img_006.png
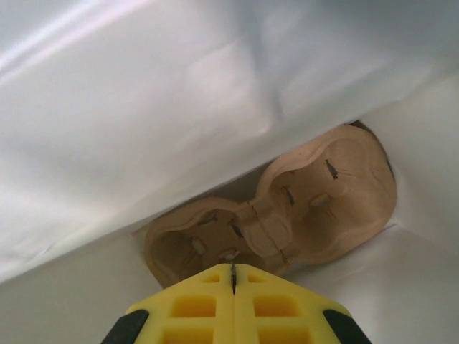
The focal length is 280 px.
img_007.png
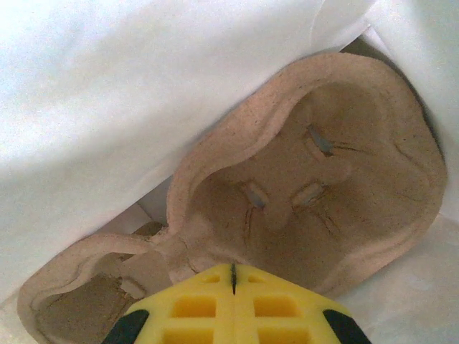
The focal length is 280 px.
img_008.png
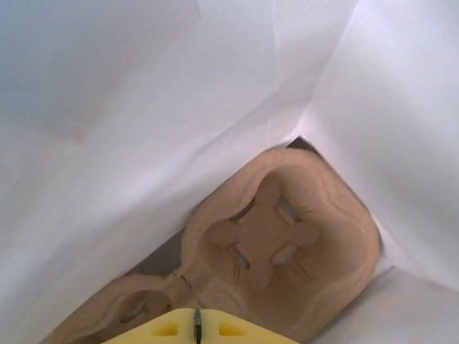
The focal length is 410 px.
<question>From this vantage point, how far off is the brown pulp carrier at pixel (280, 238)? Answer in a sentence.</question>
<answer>It's 27.3 cm away.</answer>
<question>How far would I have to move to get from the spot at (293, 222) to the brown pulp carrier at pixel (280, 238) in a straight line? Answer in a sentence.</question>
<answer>My estimate is 1.3 cm.</answer>
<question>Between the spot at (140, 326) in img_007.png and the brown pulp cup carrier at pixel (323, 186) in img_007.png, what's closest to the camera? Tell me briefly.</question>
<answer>Closer: the spot at (140, 326) in img_007.png</answer>
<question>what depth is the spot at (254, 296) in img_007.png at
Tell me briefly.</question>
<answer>Close to 6.9 cm.</answer>
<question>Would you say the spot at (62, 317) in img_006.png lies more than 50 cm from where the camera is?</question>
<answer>No</answer>
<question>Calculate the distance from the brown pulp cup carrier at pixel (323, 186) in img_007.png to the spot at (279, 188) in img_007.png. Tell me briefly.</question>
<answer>Best guess: 2.4 cm.</answer>
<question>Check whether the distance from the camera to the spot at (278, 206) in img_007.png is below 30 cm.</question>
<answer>Yes</answer>
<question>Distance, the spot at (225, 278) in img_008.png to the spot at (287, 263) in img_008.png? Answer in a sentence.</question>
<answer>They're about 5.3 cm apart.</answer>
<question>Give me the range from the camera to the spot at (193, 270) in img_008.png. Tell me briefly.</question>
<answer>Maybe 23.1 cm.</answer>
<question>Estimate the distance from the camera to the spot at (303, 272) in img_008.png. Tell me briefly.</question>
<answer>About 26.0 cm from the camera.</answer>
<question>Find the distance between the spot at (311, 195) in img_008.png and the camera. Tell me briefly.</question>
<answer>24.3 cm from the camera.</answer>
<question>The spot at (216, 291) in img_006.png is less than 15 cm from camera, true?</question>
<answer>Yes</answer>
